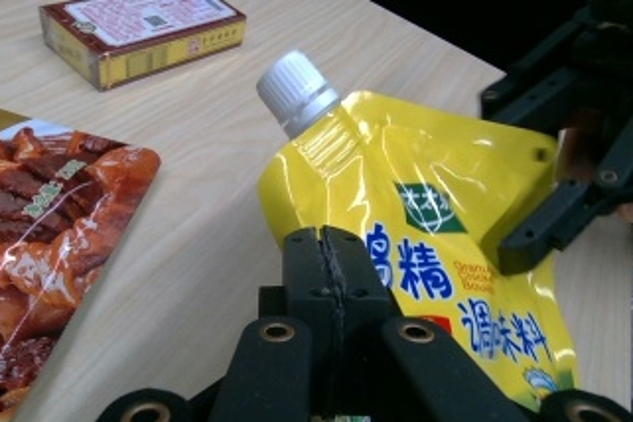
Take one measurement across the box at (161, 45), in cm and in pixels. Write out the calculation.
Physical size ≈ 12.7 cm
Edges: (48, 45), (239, 45)
Size in pixels = 239 − 48 = 191 px
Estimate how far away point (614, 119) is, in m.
0.20
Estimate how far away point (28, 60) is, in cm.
25.3
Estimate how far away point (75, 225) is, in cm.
18.5
